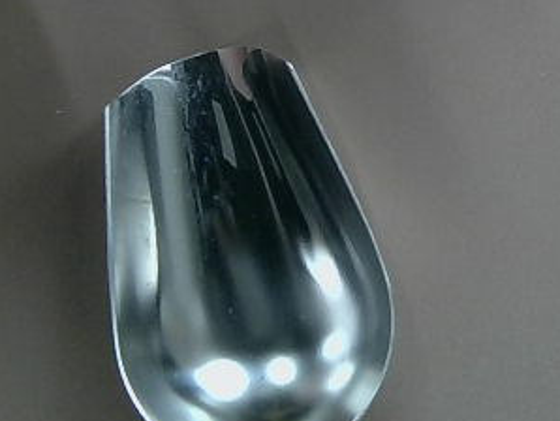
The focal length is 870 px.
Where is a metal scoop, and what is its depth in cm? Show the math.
Position in the image: (248, 288)
Endpoints: (112, 332), (392, 318)
Apparent size = √((392 - 112)² + (332 - 318)²) = 280 px
Physical size ≈ 9.9 cm
Distance = focal length × physical size / apparent size = 870 × 9.9 / 280 = 30.8 cm
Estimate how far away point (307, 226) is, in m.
0.320
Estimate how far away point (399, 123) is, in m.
0.337
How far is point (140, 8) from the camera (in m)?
0.333
